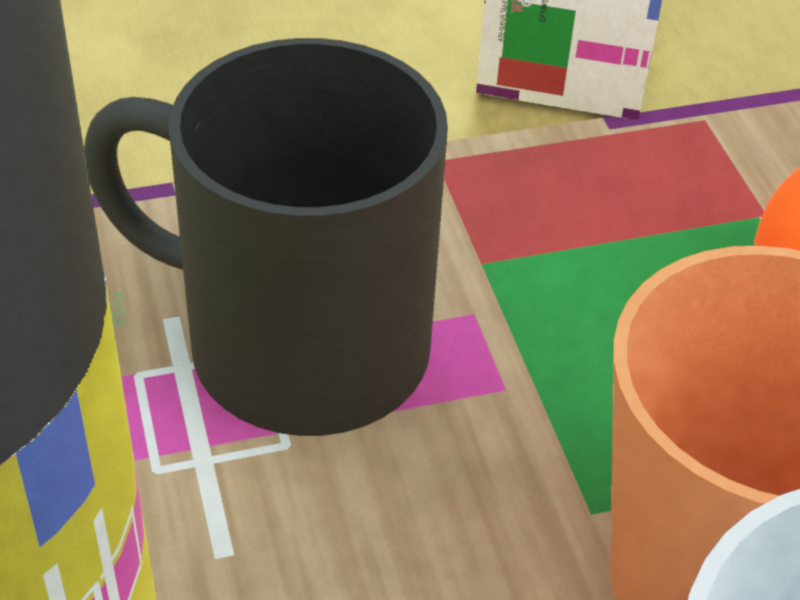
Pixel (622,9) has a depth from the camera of 50.2 cm.
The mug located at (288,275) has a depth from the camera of 37.8 cm.
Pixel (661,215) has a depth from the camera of 49.9 cm.
